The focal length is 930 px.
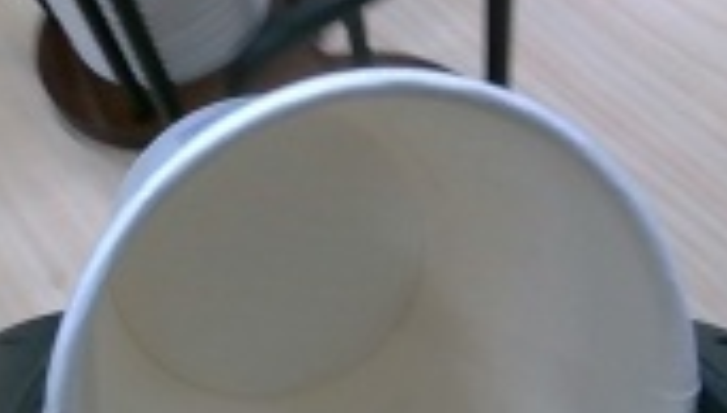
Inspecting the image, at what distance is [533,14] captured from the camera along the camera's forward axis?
0.33 meters

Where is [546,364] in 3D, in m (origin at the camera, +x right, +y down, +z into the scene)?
(0.022, 0.019, 0.112)

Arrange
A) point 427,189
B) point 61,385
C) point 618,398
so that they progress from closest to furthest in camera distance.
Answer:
1. point 61,385
2. point 618,398
3. point 427,189

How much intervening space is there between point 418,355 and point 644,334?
0.200 feet

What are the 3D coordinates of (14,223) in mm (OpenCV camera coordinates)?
(-120, 6, 309)

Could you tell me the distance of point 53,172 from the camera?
318mm

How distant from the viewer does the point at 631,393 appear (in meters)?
0.09

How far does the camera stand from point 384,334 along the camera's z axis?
159 millimetres

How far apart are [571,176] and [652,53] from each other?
0.784 ft

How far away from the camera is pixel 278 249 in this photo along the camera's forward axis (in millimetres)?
144

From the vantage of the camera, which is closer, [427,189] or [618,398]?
[618,398]

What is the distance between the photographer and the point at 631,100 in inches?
11.92

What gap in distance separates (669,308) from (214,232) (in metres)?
0.07

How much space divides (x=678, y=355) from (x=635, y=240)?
0.01m

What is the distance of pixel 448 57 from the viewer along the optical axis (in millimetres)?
323

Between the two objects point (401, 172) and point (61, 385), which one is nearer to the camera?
point (61, 385)

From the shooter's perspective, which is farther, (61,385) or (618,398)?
(618,398)

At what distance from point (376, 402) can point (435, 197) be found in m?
0.04

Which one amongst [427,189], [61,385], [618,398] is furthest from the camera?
[427,189]

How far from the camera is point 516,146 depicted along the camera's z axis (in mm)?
90

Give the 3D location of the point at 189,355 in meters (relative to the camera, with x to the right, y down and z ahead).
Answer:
(-0.030, 0.025, 0.153)

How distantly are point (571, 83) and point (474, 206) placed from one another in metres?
0.20

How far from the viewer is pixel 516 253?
0.367 feet
